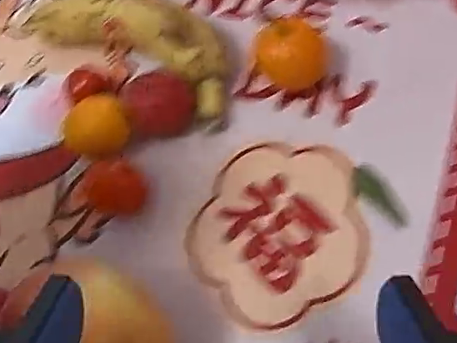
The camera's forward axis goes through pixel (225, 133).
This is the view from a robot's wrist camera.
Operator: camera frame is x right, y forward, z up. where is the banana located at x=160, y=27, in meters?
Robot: (-0.037, 0.263, 0.064)
